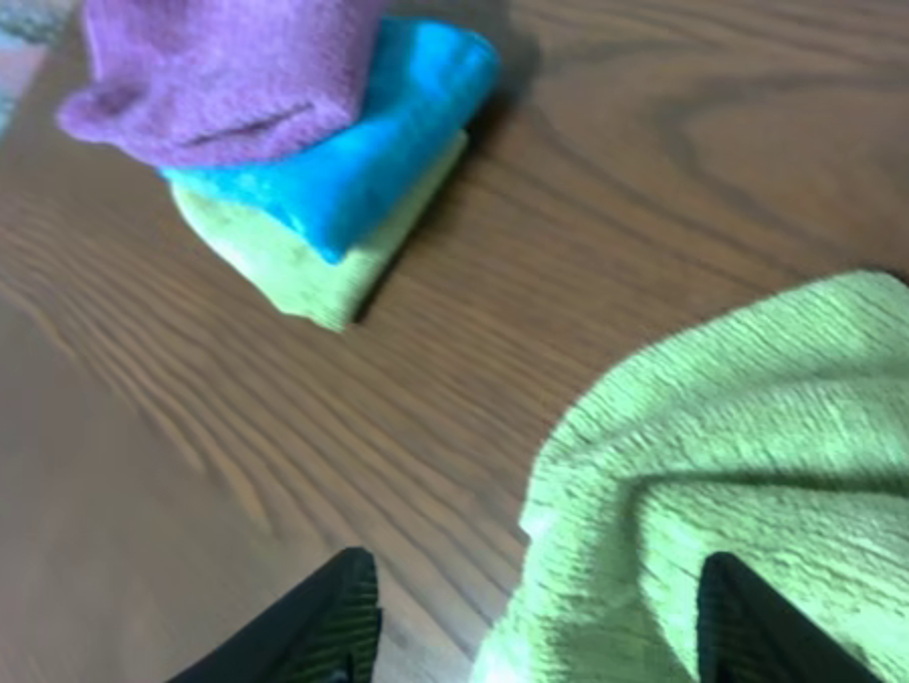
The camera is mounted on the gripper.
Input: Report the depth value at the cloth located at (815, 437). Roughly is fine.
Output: approx. 19cm
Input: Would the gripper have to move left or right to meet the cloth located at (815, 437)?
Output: right
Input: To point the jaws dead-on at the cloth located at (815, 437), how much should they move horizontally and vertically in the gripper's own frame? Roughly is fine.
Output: 8cm right, then 3cm down
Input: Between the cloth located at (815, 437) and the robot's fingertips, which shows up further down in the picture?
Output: the robot's fingertips
